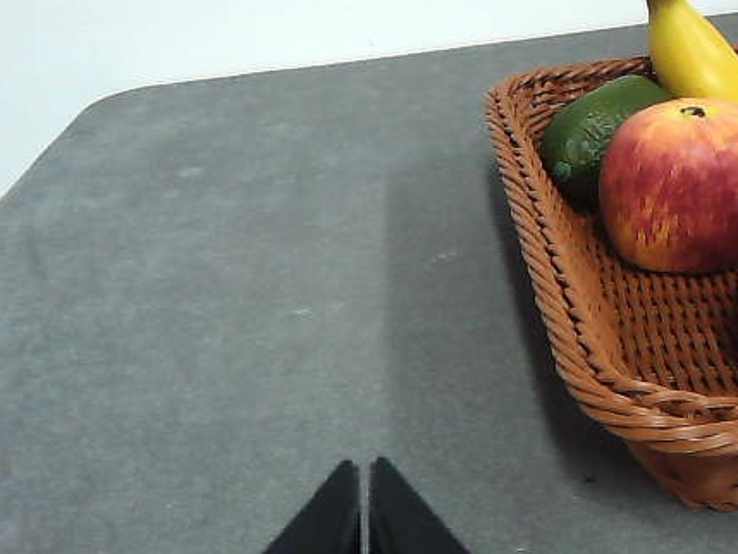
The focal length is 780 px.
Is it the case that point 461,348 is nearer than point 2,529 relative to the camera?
No

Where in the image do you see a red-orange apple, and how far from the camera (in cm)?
(688, 184), 30.9 cm

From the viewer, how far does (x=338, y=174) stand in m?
0.507

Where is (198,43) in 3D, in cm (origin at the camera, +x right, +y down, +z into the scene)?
(-15.3, -21.0, 70.9)

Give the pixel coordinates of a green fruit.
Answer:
(596, 131)

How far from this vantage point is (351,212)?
1.504 ft

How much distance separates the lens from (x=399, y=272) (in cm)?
39.5

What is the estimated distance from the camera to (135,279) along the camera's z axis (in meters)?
0.422

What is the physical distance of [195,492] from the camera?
0.283 m

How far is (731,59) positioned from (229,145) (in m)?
0.342

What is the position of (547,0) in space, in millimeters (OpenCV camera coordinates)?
(156, -240, 689)

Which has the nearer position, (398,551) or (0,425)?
(398,551)

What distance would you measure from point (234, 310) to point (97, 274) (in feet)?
0.324

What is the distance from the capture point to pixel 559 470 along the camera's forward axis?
0.887ft

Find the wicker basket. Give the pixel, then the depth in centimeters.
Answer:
[628,382], 21.4 centimeters

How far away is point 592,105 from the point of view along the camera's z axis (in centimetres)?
38.5

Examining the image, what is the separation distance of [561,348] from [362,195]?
10.06 inches

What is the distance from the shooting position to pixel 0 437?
32.3cm

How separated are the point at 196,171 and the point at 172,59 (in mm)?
221

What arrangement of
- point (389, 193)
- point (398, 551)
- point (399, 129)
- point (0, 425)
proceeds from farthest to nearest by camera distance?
point (399, 129)
point (389, 193)
point (0, 425)
point (398, 551)
